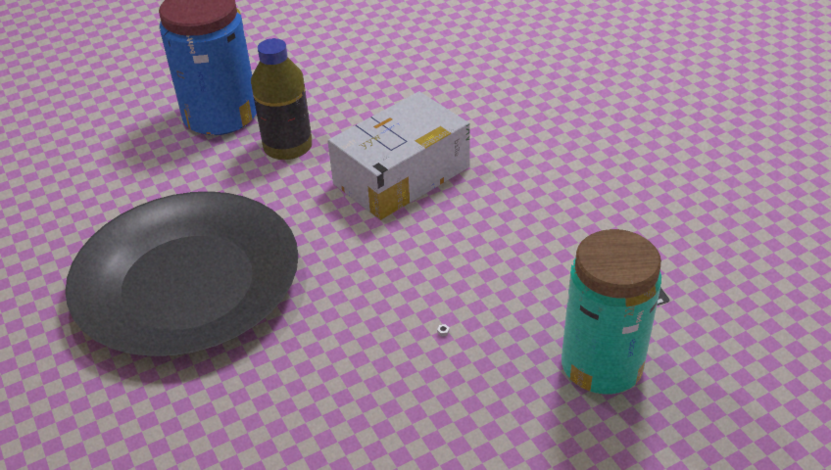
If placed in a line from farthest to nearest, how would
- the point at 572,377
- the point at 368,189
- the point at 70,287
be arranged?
the point at 368,189 > the point at 70,287 > the point at 572,377

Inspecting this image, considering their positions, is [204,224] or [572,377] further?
[204,224]

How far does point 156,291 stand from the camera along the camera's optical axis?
914 mm

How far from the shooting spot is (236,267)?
0.93 m

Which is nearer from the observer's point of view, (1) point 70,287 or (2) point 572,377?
(2) point 572,377

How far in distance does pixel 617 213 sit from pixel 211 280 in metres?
0.41

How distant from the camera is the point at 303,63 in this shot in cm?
120.0

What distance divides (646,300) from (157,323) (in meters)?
0.44

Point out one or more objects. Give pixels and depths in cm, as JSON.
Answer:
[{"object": "bottle", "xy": [280, 103], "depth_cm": 100.7}, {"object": "box", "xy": [400, 154], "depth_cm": 96.3}]

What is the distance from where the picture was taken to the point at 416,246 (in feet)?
3.12

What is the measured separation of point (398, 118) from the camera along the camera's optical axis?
39.60 inches

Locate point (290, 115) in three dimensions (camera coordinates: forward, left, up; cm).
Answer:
(102.1, 13.4, 12.8)

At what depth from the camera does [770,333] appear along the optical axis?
0.85 metres

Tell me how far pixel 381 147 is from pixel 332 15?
38.0 centimetres

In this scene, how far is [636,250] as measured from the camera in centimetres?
74.6

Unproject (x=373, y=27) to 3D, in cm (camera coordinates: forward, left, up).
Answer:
(125.5, 5.5, 27.2)

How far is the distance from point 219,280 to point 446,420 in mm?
271

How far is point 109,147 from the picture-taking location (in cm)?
108.8
